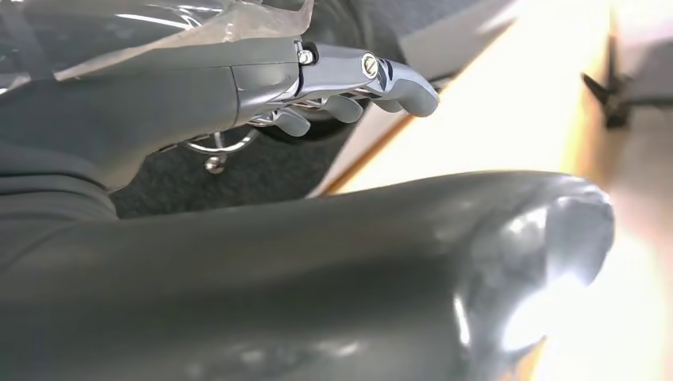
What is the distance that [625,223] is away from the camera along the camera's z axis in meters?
0.799
